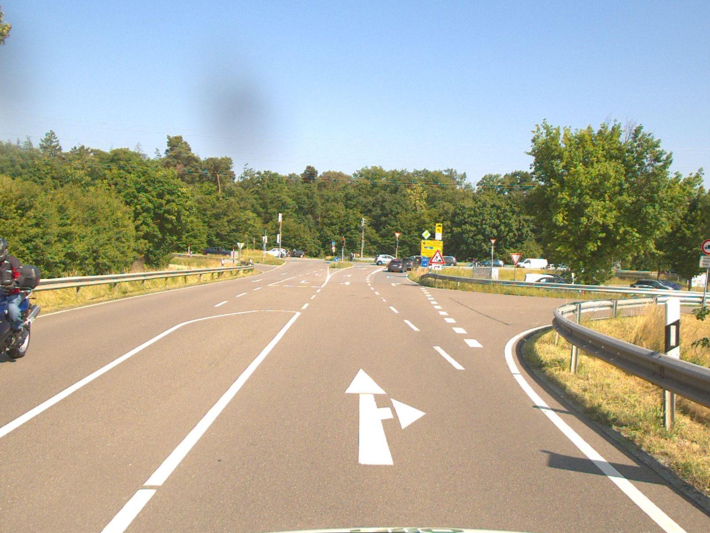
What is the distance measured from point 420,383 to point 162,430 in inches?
151

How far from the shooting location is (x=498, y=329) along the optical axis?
1769 centimetres

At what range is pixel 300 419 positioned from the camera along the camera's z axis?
7.05 m

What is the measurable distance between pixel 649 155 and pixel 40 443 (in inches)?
1572

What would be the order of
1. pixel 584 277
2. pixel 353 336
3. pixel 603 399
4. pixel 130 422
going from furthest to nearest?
pixel 584 277, pixel 353 336, pixel 603 399, pixel 130 422

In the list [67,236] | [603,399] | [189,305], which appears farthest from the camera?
[67,236]

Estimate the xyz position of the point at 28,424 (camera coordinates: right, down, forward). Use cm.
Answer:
(-300, 139, 665)

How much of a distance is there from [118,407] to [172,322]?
10111 millimetres

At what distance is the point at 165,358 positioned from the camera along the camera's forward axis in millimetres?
11163

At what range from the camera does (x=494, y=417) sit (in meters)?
7.27

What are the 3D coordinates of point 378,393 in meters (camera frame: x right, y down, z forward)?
(0.29, 1.45, 8.60)

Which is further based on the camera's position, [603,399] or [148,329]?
[148,329]

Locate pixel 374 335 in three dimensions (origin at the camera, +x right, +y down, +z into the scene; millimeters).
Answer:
(416, 1403, 15420)

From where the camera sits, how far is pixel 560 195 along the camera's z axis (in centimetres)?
3931

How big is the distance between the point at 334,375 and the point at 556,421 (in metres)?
3.52

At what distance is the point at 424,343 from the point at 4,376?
754 cm

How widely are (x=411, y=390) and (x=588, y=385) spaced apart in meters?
2.45

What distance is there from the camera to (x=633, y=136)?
4209cm

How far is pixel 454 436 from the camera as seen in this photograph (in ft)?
21.1

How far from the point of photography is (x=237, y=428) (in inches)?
262

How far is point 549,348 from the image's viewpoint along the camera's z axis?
1364 centimetres

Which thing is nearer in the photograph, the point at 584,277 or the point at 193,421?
the point at 193,421

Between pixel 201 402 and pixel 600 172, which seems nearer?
pixel 201 402
